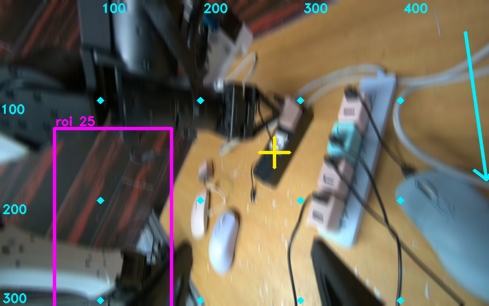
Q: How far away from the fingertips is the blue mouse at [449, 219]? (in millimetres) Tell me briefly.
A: 188 mm away.
